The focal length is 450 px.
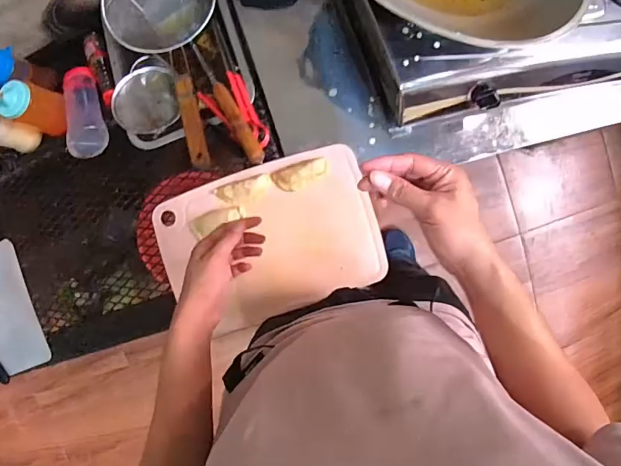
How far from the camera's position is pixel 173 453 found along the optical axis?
41.2cm

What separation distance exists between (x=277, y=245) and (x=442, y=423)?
478 millimetres

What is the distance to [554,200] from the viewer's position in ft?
4.658

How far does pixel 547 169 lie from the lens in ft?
4.661

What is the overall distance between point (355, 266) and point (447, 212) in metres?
0.323

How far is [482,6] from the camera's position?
56.8cm

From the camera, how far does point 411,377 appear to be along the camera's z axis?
1.047 feet

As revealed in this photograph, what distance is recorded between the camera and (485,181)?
58.89 inches

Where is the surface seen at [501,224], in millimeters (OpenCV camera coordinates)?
(677, -39, 1505)

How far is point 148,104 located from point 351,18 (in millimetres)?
376

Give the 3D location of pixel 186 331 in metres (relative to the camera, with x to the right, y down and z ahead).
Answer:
(-0.134, 0.105, 0.467)

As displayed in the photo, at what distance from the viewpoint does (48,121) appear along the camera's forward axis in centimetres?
64.2

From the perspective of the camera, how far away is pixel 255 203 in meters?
0.706

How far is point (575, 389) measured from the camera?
360mm

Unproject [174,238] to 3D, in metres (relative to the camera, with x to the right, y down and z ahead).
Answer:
(-0.223, 0.007, 0.720)

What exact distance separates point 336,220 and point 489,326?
13.58 inches
